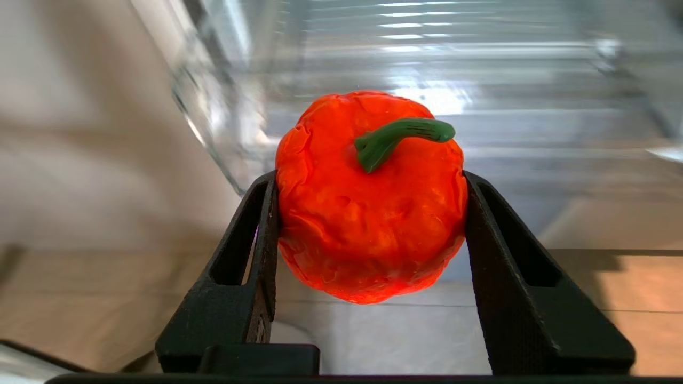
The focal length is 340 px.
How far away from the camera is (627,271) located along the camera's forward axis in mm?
1024

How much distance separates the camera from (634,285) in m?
1.003

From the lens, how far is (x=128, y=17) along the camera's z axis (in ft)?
1.495

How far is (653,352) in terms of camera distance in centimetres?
91.6

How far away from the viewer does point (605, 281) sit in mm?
1019

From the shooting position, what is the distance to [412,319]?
3.386 feet

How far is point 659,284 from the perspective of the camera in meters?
0.996

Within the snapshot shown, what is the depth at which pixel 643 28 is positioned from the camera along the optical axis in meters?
0.426

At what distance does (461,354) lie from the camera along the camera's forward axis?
969mm

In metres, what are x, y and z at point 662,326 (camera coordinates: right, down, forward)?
(0.877, 0.369, 0.944)
